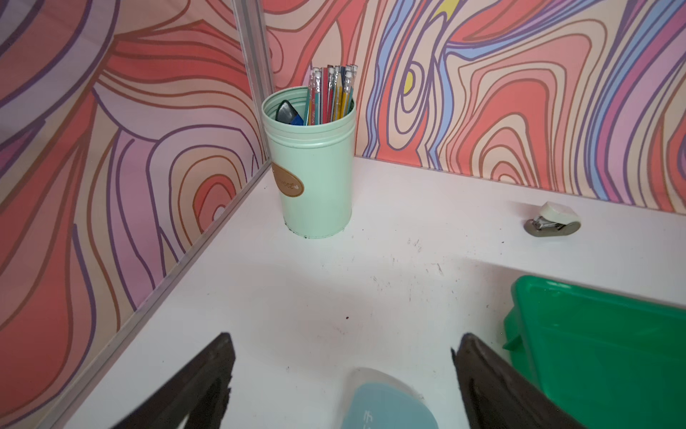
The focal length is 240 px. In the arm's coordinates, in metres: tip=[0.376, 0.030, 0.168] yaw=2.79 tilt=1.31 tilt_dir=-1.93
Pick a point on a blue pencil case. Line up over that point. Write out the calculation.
Blue pencil case: pixel (385, 405)
Where the gripper would land: (339, 426)
Offset right in the picture: about 0.038 m
Offset up in the picture: about 0.010 m
Picture right, in the arm's axes = (cos(yaw), sin(yaw)) = (cos(2.79), sin(2.79)) = (-0.939, 0.344)
Picture up, in the arm's axes = (-sin(yaw), cos(yaw)) = (-0.344, -0.939)
Move = offset right * picture right + offset up * picture up = 0.038 * (-0.939, 0.344) + 0.010 * (-0.344, -0.939) = (-0.039, 0.004) m
Target = tip + move = (0.376, 0.030) + (-0.039, 0.004) = (0.337, 0.034) m
Length of the move = sqrt((-0.039)^2 + 0.004^2) = 0.039 m
Lined up already (within 0.02 m)? 0.039 >= 0.02, so no
